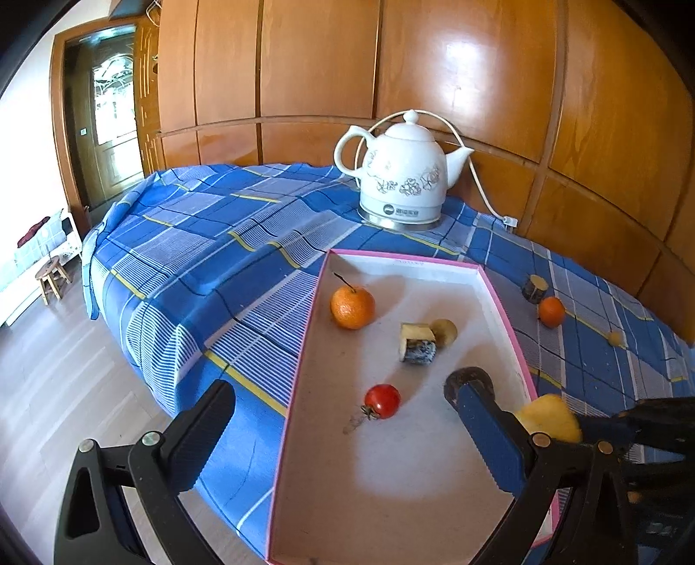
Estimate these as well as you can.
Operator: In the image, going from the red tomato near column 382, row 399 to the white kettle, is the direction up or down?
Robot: Up
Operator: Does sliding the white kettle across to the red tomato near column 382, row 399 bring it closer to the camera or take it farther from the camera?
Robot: Closer
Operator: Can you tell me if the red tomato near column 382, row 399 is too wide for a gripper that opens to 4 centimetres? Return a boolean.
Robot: False
